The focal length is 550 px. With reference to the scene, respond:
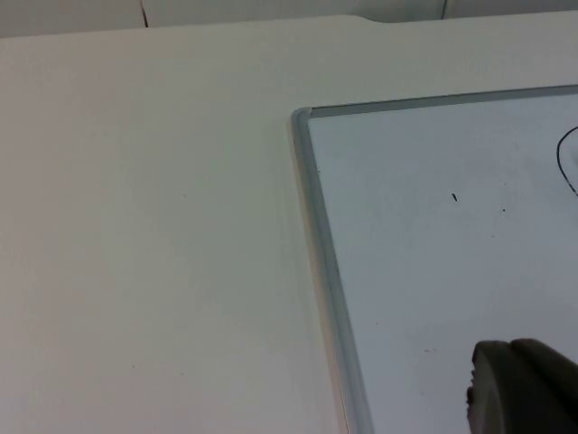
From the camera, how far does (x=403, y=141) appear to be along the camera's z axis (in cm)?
57.2

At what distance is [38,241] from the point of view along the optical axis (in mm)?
482

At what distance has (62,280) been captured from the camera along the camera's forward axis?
17.97 inches

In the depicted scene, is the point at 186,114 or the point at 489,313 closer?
the point at 489,313

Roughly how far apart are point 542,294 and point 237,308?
0.806 ft

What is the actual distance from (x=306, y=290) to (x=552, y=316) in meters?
0.193

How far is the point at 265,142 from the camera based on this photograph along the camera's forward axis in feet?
1.871

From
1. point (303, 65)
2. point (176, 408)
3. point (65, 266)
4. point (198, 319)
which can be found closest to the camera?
point (176, 408)

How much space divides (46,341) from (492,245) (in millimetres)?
371

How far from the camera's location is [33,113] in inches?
23.33

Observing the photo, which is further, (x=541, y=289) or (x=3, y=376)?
(x=541, y=289)

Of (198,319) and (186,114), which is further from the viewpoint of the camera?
(186,114)

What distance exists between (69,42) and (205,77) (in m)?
0.185

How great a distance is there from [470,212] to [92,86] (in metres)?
0.429

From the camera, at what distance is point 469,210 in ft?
1.674

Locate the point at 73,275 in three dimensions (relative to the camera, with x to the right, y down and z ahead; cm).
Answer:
(-18.0, 4.0, 46.0)

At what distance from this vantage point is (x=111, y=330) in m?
0.427

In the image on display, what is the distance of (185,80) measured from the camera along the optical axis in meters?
0.637

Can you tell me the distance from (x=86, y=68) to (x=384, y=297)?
1.454 feet

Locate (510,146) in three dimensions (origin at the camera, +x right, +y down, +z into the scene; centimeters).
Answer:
(22.2, -8.2, 56.7)

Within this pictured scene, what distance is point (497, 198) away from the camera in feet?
1.705

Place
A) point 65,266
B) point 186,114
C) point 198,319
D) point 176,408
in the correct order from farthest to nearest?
1. point 186,114
2. point 65,266
3. point 198,319
4. point 176,408

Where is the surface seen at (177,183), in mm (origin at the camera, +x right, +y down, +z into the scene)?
(-110, -41, 530)
